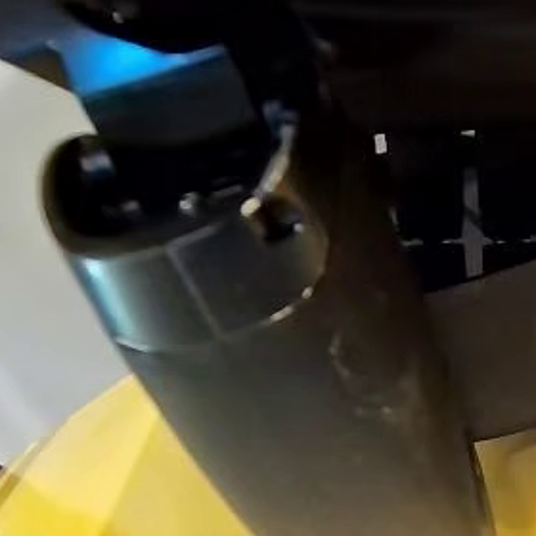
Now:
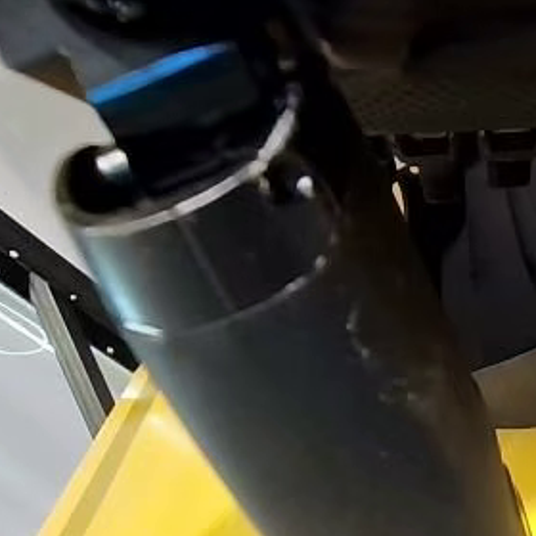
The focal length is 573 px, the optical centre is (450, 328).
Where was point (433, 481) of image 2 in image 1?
on the gripper
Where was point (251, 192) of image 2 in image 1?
on the gripper
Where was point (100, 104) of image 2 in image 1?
on the gripper
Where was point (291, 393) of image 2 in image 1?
on the gripper
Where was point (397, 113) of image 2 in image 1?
on the gripper
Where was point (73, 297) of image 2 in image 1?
out of view
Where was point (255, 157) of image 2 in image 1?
on the gripper
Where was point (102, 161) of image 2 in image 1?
on the gripper
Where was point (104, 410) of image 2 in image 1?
out of view
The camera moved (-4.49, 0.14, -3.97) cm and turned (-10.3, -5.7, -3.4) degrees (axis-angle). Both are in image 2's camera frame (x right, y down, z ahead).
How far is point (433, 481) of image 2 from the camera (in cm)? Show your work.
In image 1: it moves with the camera, so can't triangulate
Estimated depth ≈ 6.9 cm
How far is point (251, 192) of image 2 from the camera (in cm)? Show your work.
In image 1: it moves with the camera, so can't triangulate
Estimated depth ≈ 5.1 cm
